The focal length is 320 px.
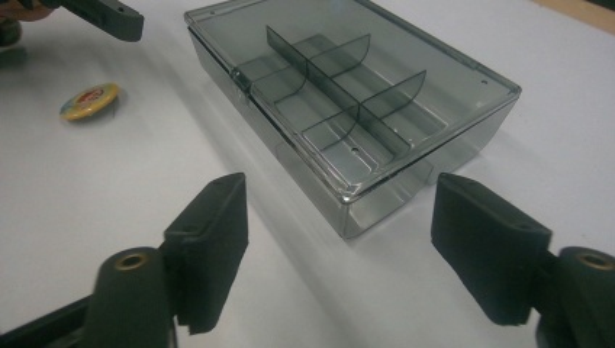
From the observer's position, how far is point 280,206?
7.26 inches

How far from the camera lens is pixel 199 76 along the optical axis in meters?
0.262

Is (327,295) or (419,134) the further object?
(419,134)

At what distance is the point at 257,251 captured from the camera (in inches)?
6.60

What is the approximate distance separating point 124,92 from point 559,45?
0.376 metres

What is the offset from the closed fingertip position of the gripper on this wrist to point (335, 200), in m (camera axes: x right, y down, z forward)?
(0.004, 0.005, 0.026)

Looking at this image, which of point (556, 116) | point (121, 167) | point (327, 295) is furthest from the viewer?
point (556, 116)

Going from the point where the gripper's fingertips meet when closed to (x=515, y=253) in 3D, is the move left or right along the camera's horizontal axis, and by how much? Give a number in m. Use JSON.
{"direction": "right", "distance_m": 0.036}

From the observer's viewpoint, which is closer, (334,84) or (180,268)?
(180,268)

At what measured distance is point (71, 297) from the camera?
15.4 centimetres

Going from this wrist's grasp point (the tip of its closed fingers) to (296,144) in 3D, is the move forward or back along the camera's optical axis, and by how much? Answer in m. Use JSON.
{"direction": "forward", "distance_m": 0.040}

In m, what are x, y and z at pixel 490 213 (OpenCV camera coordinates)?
(0.044, 0.010, 0.074)

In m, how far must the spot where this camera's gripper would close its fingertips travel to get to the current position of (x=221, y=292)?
0.052

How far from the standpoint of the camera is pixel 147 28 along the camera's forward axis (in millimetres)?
311

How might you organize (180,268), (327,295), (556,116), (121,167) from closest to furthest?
(180,268), (327,295), (121,167), (556,116)

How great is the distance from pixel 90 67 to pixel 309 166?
9.66 inches

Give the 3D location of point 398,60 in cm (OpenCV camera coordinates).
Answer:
(6.8, -8.5, 23.6)

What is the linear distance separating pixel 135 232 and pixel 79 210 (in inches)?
1.61

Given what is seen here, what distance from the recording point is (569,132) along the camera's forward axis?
0.709 ft

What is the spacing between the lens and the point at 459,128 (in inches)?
6.10

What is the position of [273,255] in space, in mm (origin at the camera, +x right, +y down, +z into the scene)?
(-18, 43, 166)

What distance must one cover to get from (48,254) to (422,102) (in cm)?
25.1

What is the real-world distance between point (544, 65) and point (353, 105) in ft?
0.605

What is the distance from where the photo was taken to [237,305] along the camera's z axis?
0.151 metres

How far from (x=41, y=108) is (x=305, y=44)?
21.8cm

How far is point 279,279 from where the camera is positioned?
6.25 inches

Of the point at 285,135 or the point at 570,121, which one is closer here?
the point at 285,135
